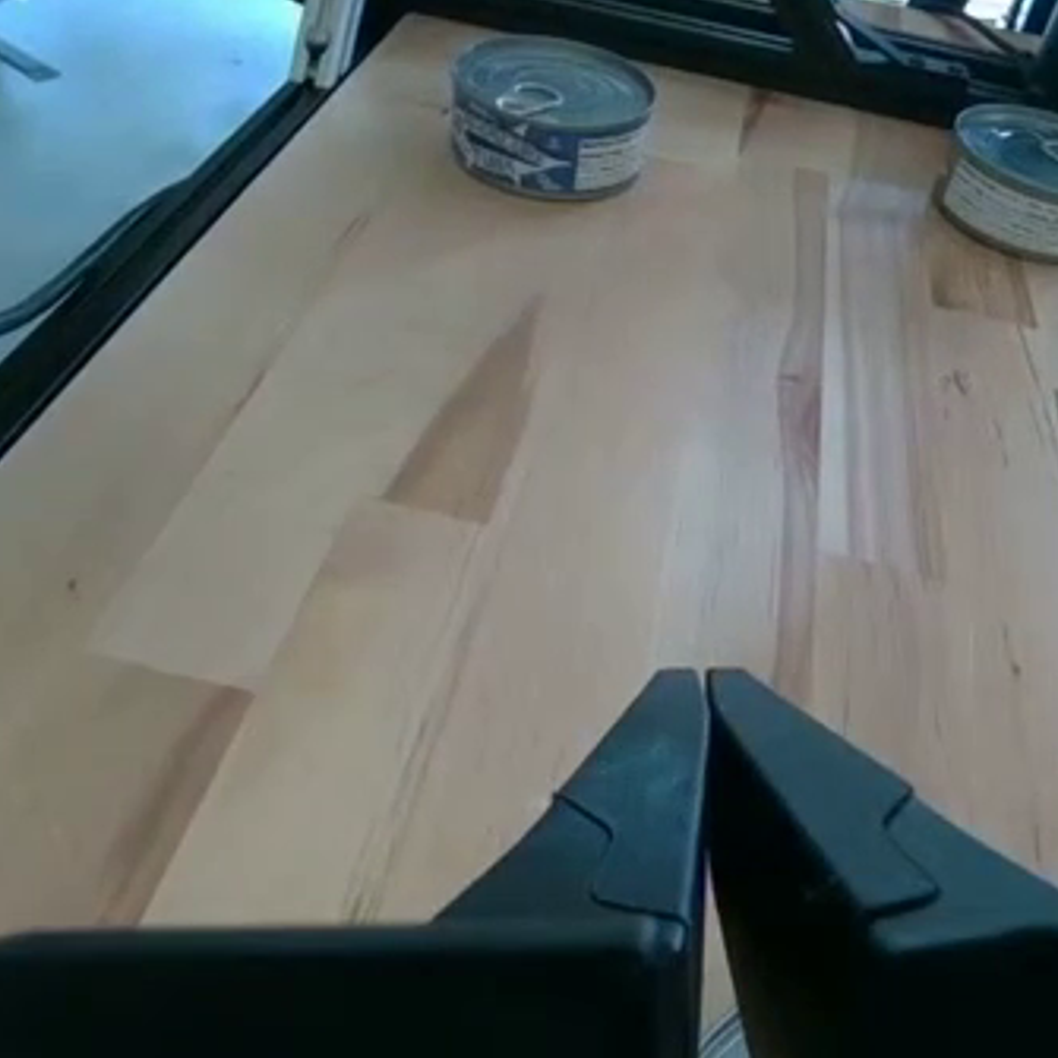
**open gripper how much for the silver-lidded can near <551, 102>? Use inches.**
That'd be about 3.1 in.

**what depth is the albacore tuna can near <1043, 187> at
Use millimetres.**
Looks like 431 mm.

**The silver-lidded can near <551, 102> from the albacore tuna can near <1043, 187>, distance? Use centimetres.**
Roughly 21.0 cm.

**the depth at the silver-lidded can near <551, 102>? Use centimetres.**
Somewhere near 40.9 cm.

